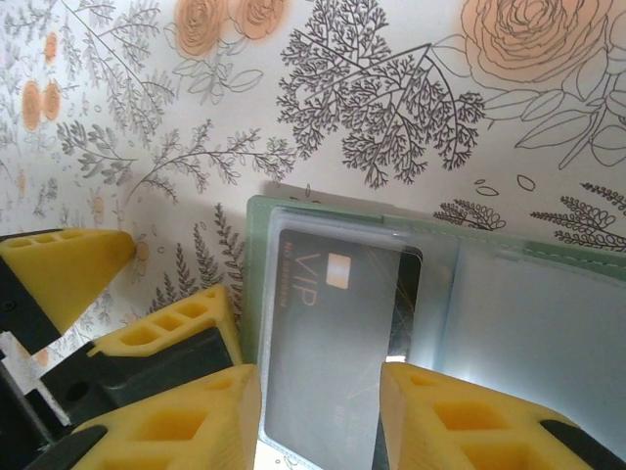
<question>Which of the spot at pixel x=154, y=39 and the grey-green card holder at x=256, y=257 is the camera farther from? Return JSON.</question>
<answer>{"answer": "spot at pixel x=154, y=39"}</answer>
<question>Which of the black credit card at x=323, y=343 and the spot at pixel x=19, y=131 is the camera farther from? Return JSON.</question>
<answer>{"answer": "spot at pixel x=19, y=131"}</answer>
<question>Which of the spot at pixel x=278, y=242 and the spot at pixel x=343, y=224 is the camera farther from? Return JSON.</question>
<answer>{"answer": "spot at pixel x=278, y=242"}</answer>
<question>Which of the spot at pixel x=367, y=257 and the spot at pixel x=183, y=433 is the camera farther from? Return JSON.</question>
<answer>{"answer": "spot at pixel x=367, y=257"}</answer>
